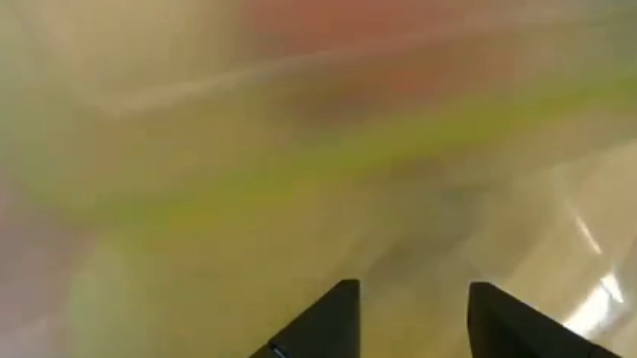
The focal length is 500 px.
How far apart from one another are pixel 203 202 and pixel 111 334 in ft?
0.159

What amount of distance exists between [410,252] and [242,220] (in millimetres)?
68

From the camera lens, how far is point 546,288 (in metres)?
0.219

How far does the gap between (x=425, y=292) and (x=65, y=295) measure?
121 millimetres

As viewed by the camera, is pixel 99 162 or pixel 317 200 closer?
pixel 99 162

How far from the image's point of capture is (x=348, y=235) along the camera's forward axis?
0.185 metres

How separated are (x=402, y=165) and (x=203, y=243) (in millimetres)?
93

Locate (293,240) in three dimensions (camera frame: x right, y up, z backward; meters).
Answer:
(-0.008, -0.022, -0.174)

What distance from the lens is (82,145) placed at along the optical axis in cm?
15.4

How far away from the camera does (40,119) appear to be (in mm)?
153

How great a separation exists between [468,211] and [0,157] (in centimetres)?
17.1

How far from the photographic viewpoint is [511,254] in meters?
0.218

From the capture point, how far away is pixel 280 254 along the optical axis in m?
0.170

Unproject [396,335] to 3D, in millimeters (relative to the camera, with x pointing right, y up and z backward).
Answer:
(28, -57, -175)

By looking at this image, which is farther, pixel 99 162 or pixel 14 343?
pixel 99 162

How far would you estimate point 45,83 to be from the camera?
0.156m

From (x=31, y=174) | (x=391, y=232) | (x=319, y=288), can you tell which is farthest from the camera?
(x=391, y=232)

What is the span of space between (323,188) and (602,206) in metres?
0.177

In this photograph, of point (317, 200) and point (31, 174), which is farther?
point (317, 200)

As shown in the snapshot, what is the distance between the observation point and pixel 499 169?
24.0 cm

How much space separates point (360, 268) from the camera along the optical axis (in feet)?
0.594

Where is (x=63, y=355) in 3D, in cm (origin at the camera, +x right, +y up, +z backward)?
(-6.5, -4.6, -13.1)

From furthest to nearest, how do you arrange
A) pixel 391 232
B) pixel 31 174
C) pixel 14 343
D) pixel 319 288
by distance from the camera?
pixel 391 232, pixel 319 288, pixel 31 174, pixel 14 343
